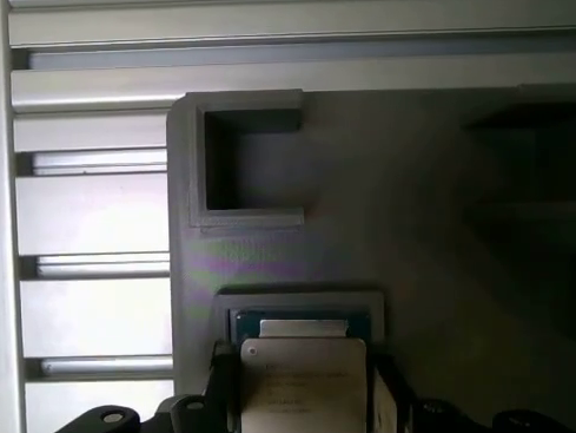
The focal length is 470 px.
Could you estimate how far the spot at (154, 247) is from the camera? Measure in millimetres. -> approx. 174 mm
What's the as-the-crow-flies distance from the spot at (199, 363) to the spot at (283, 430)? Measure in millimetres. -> approx. 38 mm
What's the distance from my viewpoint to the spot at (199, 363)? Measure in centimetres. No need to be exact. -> approx. 17 cm
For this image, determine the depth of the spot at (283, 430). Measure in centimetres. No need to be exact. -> approx. 15 cm
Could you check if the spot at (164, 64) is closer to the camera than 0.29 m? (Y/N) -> Y
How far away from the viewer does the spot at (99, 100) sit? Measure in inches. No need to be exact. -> approx. 7 in
